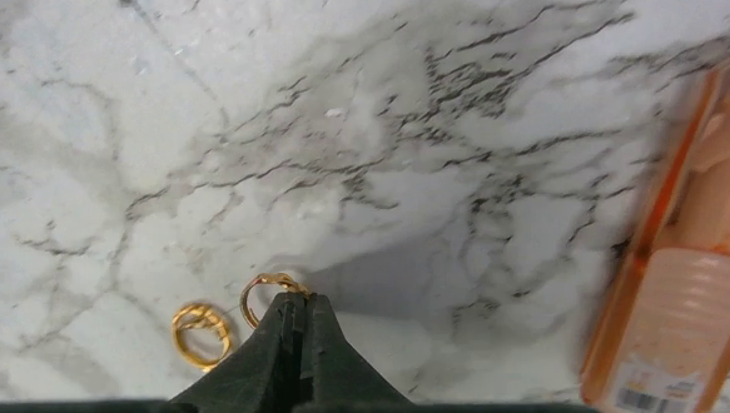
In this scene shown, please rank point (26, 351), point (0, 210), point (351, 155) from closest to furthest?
point (351, 155) < point (0, 210) < point (26, 351)

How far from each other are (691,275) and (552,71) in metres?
0.049

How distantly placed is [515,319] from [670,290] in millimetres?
37

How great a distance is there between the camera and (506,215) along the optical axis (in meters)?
0.129

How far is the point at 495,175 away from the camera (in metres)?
0.126

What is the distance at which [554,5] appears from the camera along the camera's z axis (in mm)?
110

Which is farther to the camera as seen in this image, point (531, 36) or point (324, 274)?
point (324, 274)

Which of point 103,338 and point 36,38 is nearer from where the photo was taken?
point 36,38

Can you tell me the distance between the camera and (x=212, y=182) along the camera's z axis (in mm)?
146

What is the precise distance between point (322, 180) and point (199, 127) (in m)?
0.035

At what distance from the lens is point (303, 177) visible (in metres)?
0.138

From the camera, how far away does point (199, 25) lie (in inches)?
5.05

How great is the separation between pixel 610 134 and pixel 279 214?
80mm

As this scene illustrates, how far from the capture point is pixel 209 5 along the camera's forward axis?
0.413 ft

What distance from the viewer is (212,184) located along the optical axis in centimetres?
14.6

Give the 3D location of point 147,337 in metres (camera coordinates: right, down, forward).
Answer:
(-0.074, 0.044, 0.178)

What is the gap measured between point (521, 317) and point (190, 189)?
9.4 cm

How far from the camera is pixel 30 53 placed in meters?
0.143

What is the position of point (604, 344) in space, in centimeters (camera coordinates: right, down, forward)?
(5.5, 3.2, 12.7)

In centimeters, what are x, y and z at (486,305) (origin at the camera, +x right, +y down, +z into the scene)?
(3.1, 2.6, 14.0)

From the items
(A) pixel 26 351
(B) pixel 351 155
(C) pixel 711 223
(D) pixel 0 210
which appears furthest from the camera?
(A) pixel 26 351

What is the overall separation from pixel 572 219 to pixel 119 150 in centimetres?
12.0
